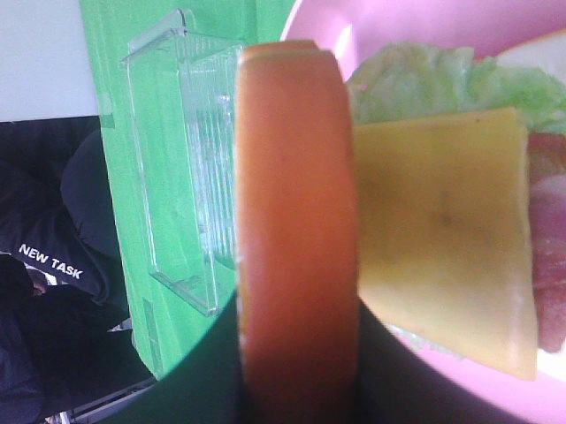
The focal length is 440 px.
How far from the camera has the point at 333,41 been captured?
0.690ft

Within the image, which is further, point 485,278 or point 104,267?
point 104,267

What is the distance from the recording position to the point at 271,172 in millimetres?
72

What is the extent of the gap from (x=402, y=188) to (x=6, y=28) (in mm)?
636

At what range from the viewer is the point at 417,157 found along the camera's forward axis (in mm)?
154

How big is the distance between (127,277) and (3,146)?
0.455 metres

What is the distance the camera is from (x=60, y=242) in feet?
2.603

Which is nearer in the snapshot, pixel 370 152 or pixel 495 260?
pixel 495 260

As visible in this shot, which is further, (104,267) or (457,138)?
(104,267)

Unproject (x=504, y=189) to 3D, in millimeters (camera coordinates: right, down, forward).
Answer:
(64, -2, 130)

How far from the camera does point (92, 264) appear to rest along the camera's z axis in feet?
2.632

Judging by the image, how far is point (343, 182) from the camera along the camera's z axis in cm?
7.3

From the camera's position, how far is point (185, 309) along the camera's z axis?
0.479m

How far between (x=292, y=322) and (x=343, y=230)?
0.056 ft

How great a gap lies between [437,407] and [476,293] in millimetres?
90

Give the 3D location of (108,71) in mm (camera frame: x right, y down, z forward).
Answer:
(-224, -161, 572)

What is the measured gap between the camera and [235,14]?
298 mm

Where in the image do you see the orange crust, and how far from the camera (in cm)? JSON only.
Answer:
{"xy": [295, 221], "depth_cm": 7.2}
